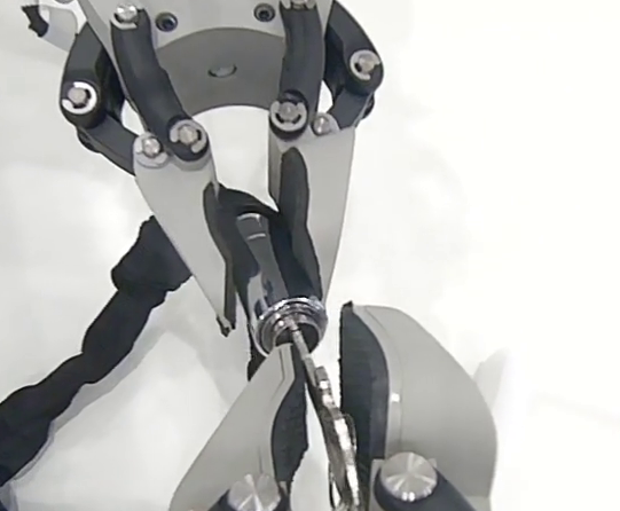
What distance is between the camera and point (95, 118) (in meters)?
0.158

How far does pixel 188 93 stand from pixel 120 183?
0.172m

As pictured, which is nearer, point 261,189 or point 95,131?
point 95,131

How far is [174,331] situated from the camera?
295 mm

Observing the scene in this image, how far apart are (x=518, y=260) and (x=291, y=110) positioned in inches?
7.93

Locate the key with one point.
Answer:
(332, 438)

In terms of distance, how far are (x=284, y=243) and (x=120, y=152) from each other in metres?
0.051

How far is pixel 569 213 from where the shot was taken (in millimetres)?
315

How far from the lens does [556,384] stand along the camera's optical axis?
0.776 feet

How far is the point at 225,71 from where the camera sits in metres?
0.171

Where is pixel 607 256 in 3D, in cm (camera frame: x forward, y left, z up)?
(30.5, -16.7, 0.1)

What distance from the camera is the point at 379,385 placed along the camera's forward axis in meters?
0.095

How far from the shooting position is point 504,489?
22.1 centimetres

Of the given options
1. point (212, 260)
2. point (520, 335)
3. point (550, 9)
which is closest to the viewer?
point (212, 260)

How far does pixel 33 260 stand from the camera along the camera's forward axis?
0.314 m

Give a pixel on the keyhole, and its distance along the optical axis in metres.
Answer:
[292,322], 0.134 metres

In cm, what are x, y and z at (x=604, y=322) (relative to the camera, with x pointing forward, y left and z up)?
(28.9, -16.0, -3.6)

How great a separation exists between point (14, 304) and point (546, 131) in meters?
0.319

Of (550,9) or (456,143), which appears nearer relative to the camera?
(456,143)
